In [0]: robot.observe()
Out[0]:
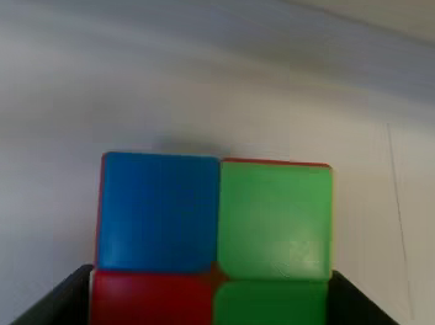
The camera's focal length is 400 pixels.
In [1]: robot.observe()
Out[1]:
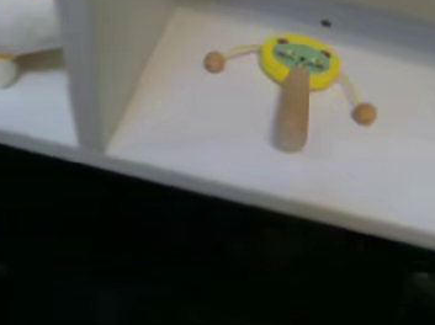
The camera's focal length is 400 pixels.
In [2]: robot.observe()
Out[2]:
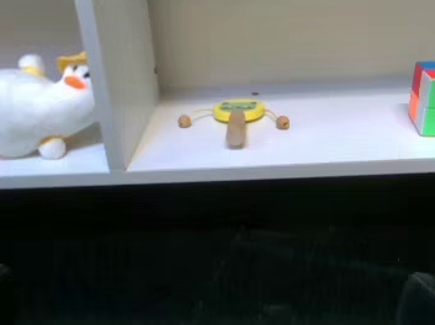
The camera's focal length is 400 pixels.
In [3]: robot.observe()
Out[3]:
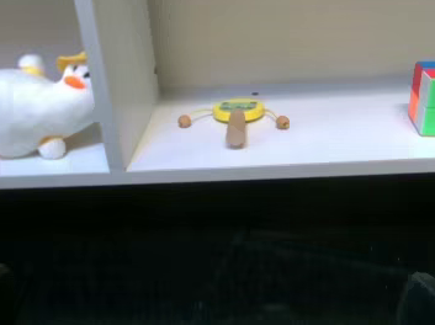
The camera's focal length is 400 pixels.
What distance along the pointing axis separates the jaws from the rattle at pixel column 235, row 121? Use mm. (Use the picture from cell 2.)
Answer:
263 millimeters
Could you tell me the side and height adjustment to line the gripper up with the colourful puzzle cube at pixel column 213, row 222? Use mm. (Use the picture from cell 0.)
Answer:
1 millimeter to the right, then 17 millimeters up
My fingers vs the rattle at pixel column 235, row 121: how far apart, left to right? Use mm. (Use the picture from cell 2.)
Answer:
19 millimeters to the right
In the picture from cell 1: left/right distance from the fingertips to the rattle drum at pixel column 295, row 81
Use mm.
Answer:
47 millimeters to the right
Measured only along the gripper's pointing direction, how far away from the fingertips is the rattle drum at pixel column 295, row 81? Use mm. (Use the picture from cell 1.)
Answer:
155 millimeters
